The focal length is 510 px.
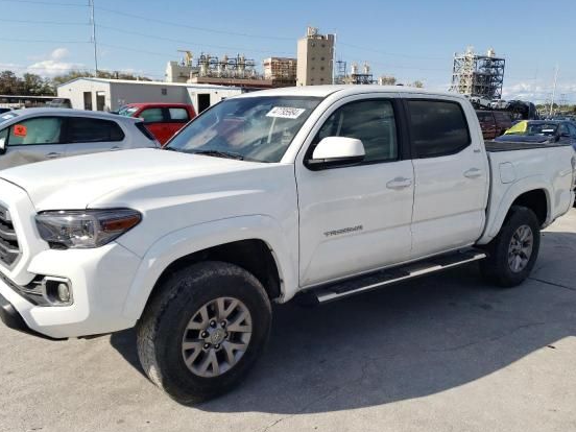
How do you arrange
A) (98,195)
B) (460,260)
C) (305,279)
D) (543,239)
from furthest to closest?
1. (543,239)
2. (460,260)
3. (305,279)
4. (98,195)

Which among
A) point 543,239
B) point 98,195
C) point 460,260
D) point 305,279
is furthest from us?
point 543,239

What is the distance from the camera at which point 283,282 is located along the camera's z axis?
3325 millimetres

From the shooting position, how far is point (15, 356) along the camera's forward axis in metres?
3.57

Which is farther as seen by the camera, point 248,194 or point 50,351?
point 50,351

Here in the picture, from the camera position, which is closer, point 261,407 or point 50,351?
point 261,407

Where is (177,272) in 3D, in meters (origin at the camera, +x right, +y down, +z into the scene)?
(-0.64, 0.33, 2.94)

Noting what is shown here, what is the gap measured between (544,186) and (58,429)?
4.88 meters

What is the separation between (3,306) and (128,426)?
3.15ft

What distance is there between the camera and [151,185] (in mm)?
2806

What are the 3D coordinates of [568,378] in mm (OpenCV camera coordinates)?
(1915, 1110, 3496)

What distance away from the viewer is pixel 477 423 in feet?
9.64

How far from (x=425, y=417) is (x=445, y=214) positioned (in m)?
1.86

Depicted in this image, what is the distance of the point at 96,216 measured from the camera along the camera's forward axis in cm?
260

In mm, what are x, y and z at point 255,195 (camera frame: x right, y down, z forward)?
(-201, -124, 3108)

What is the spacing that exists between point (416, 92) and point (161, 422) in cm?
318

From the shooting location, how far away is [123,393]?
10.3ft

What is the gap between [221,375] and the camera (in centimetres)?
310

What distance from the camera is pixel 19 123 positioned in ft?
25.8

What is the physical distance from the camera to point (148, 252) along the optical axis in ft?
8.83

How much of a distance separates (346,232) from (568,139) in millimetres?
11394

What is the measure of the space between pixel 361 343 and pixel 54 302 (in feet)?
7.52
